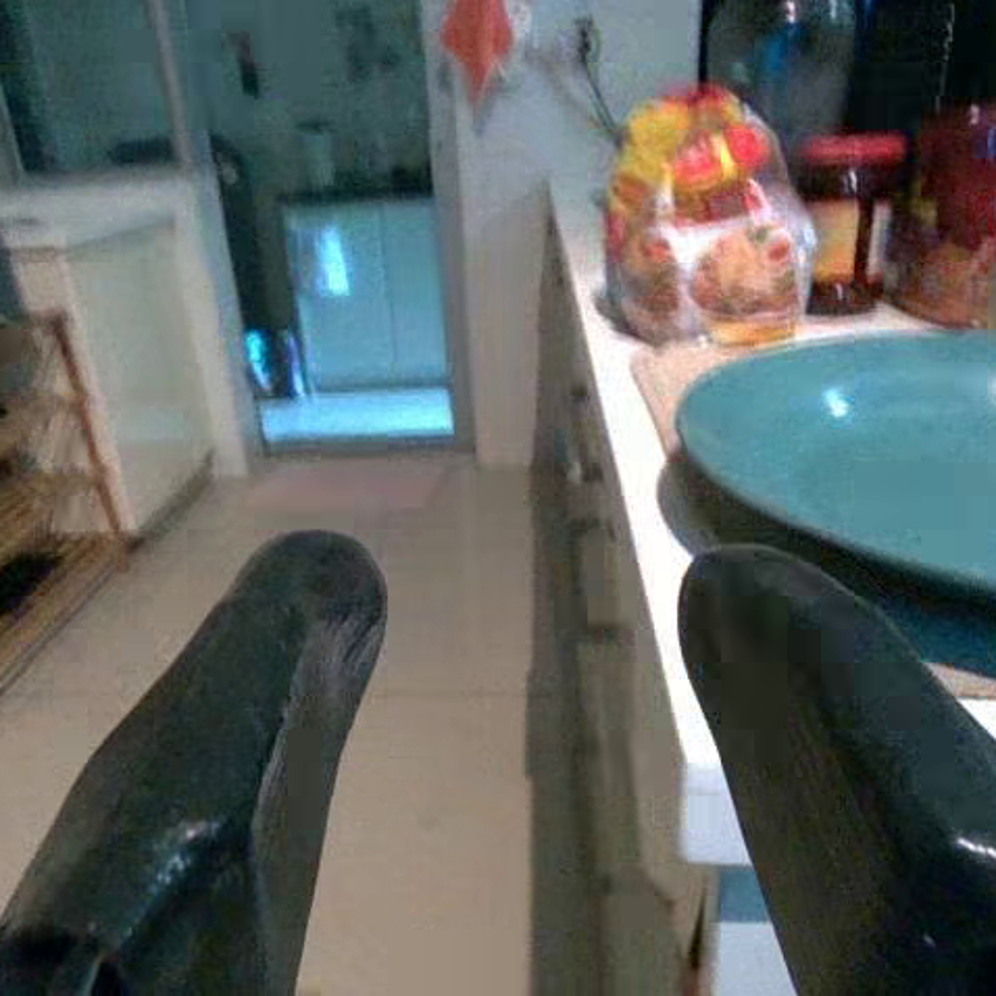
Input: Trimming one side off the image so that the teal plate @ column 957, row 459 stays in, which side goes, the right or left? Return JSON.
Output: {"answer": "left"}
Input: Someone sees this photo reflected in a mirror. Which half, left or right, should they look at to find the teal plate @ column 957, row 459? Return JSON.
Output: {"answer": "left"}
